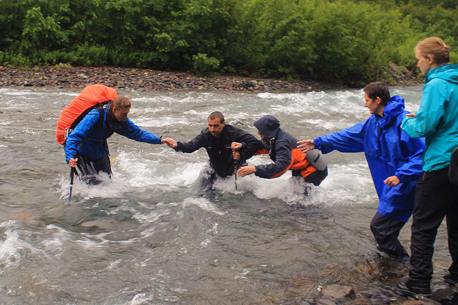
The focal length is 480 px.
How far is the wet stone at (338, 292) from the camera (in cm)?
473.4
